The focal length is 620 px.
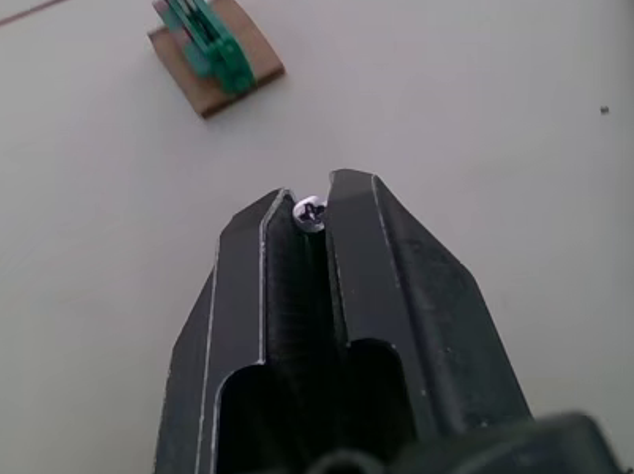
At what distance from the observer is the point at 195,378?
6.6 centimetres

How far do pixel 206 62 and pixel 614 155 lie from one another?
0.089 meters

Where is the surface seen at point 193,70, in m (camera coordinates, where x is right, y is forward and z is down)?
(-0.030, 0.144, -0.040)

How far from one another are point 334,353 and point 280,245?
0.049ft

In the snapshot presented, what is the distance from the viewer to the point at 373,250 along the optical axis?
0.234 feet

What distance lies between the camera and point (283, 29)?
0.152 metres

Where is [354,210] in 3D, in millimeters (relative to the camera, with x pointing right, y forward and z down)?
(5, 79, -3)

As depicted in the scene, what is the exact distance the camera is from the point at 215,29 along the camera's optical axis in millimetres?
139

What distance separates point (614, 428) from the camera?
101 millimetres

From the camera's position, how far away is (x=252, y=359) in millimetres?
64

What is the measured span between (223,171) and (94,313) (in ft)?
0.128

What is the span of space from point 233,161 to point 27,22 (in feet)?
0.318

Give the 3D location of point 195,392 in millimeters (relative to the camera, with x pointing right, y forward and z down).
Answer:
(-13, 64, 16)

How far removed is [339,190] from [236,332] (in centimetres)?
3.2

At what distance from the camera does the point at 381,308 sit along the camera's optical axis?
0.065 m

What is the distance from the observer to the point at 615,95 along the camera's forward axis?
0.447 ft

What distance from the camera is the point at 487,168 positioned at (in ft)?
0.415
